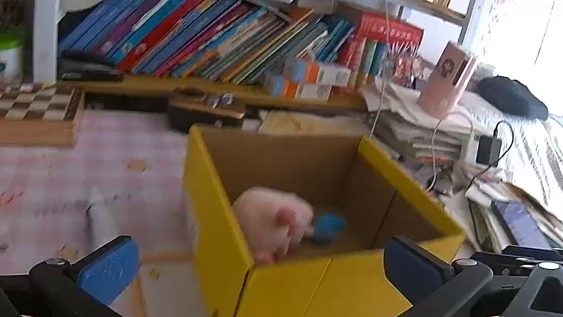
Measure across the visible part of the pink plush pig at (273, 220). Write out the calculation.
Physical span ≈ 7.7 cm
Edge pixels: (249, 188), (292, 244)
Span in the image = √((292 − 249)² + (244 − 188)²) = 71 px
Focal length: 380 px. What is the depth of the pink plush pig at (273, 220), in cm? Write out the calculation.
Depth = focal length × physical span ÷ span in the image = 380 × 7.7 ÷ 71 = 41.2 cm
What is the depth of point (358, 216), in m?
0.51
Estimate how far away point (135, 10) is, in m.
0.69
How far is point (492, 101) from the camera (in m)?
1.29
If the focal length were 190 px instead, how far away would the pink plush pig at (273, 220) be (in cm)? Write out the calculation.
Depth = focal length × physical span ÷ span in the image = 190 × 7.7 ÷ 71 = 20.6 cm
